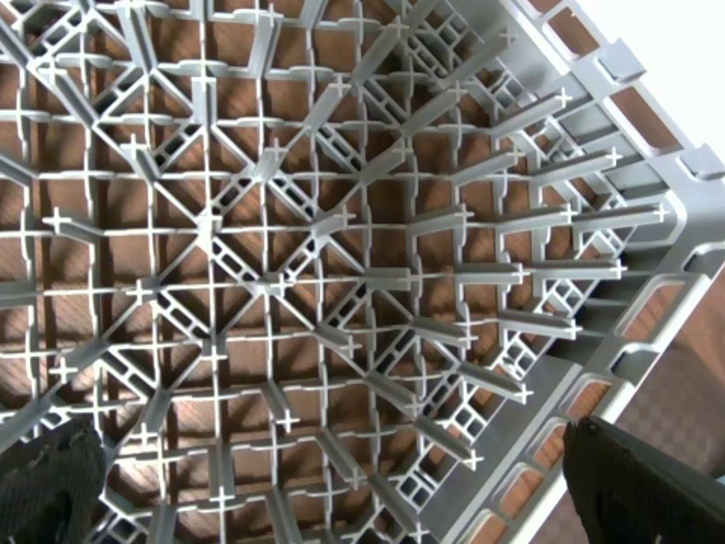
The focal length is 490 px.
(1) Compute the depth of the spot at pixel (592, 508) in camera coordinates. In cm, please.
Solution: approx. 8.5 cm
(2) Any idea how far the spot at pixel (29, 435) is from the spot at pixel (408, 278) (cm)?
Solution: approx. 26.8 cm
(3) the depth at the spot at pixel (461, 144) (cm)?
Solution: approx. 39.9 cm
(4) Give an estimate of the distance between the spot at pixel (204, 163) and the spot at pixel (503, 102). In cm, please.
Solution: approx. 24.4 cm
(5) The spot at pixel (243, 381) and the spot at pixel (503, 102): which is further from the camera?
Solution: the spot at pixel (503, 102)
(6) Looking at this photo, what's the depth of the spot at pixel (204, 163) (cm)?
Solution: approx. 33.9 cm
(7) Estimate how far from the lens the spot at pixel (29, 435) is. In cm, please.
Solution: approx. 29.6 cm
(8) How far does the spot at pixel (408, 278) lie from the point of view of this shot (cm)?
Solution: approx. 34.8 cm
